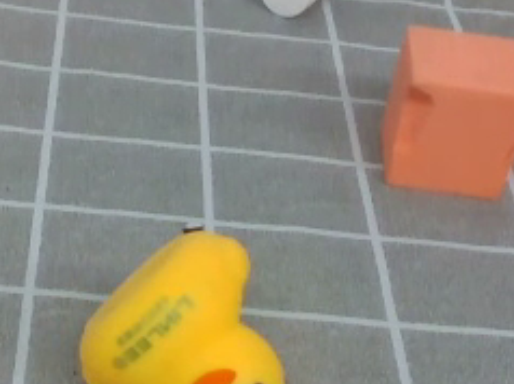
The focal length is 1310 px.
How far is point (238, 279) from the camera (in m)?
0.309
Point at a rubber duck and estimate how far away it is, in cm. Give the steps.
Pixel: (182, 352)
Edges: (116, 290), (284, 378)
Span in the image = sqrt((284 - 116)^2 + (378 - 290)^2) = 190 px
Physical span: about 4.5 cm
Depth = focal length * physical span / span in the image = 1310 * 4.5 / 190 = 31.0 cm
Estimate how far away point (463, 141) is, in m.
0.397
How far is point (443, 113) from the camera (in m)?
0.391
